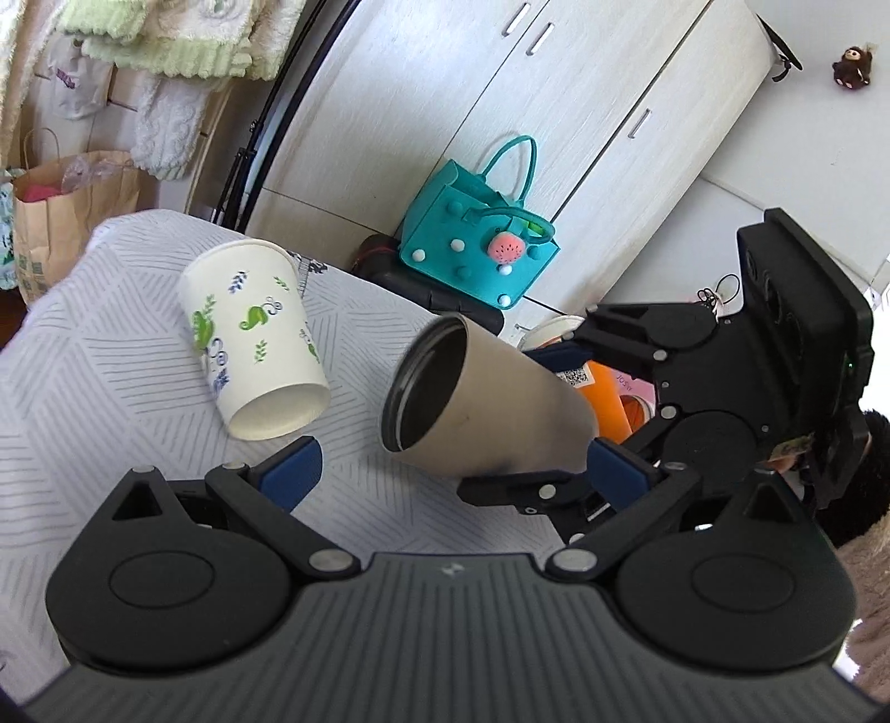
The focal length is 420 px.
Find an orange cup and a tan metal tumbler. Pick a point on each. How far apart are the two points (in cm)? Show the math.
Orange cup: at (607, 395), depth ≈ 30.1 cm
Tan metal tumbler: at (490, 406), depth ≈ 16.8 cm
Difference across the image ≈ 10.5 cm
Depth difference = 30.1 - 16.8 = 13.3 cm
Total distance = √(difference across the image² + depth difference²) = √(10.5² + 13.3²) = 16.9 cm
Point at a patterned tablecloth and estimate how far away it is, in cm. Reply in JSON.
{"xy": [112, 390], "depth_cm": 14.5}
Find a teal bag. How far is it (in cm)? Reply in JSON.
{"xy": [479, 251], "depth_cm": 80.7}
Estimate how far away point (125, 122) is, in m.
0.670
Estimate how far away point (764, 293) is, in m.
0.143
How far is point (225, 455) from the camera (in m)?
0.165
